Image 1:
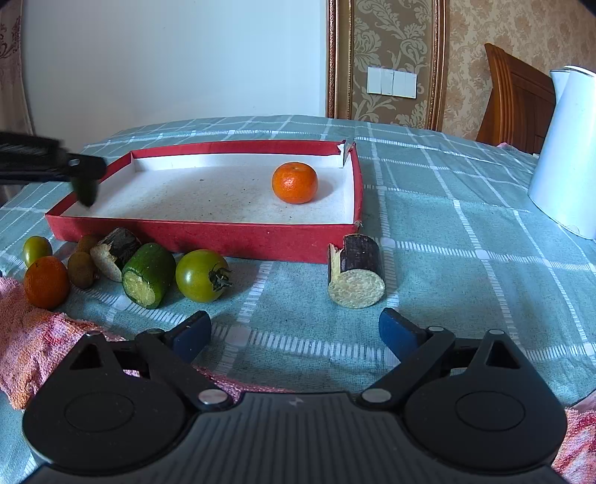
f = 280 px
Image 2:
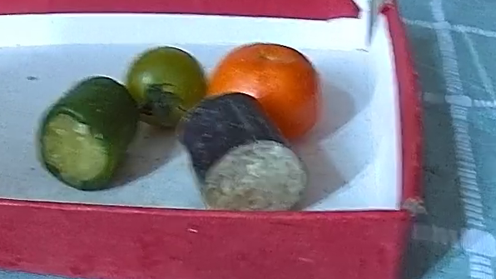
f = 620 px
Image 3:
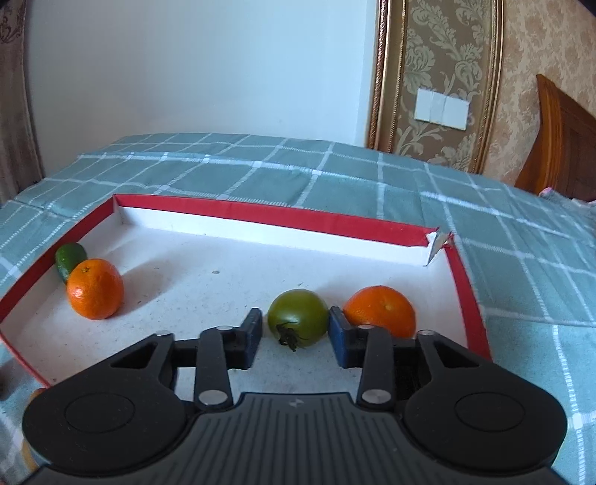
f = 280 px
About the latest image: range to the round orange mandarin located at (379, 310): 5.6 inches
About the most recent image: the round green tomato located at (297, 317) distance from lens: 5.0 inches
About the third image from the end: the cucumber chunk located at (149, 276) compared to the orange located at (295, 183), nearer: The cucumber chunk
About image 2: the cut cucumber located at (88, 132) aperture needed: 1.3 inches
